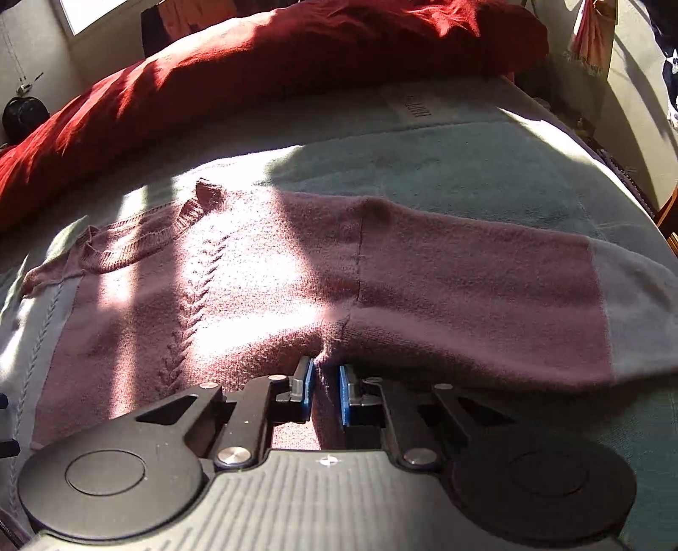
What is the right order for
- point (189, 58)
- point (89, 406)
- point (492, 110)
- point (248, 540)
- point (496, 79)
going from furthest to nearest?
point (496, 79) → point (189, 58) → point (492, 110) → point (89, 406) → point (248, 540)

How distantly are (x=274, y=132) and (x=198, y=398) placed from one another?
1.215ft

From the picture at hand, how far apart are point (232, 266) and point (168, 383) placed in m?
0.098

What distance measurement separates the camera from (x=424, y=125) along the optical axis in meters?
0.324

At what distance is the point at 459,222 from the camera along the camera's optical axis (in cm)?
22.1

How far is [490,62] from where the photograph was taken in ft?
1.255

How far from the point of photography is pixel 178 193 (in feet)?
1.060

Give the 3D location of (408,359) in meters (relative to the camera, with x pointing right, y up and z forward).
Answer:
(0.043, -0.037, 0.164)

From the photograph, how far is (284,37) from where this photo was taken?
36.0 cm

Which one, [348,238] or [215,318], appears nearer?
[215,318]

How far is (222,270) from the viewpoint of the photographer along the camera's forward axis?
229 millimetres

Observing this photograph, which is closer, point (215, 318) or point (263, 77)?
point (215, 318)

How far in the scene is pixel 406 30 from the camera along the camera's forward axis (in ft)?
1.169

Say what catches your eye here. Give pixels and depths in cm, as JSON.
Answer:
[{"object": "sleeve", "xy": [487, 296], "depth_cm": 18.4}, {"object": "bed", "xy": [487, 148], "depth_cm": 28.3}]

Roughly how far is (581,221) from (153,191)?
0.476 metres

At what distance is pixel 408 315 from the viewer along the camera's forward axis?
183mm

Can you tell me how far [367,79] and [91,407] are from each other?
0.536 meters

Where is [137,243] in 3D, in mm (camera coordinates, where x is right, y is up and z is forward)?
(-189, 46, 269)
